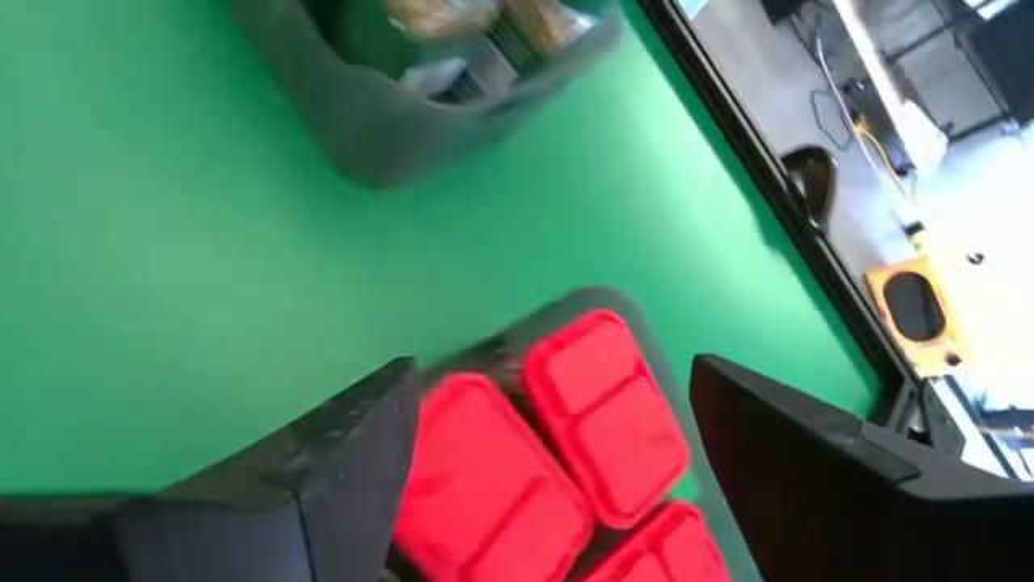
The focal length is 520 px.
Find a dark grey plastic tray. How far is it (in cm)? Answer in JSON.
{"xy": [390, 134], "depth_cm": 20.7}
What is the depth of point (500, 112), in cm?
22.3
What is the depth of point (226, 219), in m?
0.21
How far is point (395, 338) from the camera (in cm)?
23.5
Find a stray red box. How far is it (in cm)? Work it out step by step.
Pixel: (605, 414)
Edges: (561, 330), (653, 504)
Apparent size = sqrt((653 - 561)**2 + (504 - 330)**2) = 197 px
True size ~ 6.6 cm
Depth = focal length * true size / apparent size = 520 * 6.6 / 197 = 17.4 cm
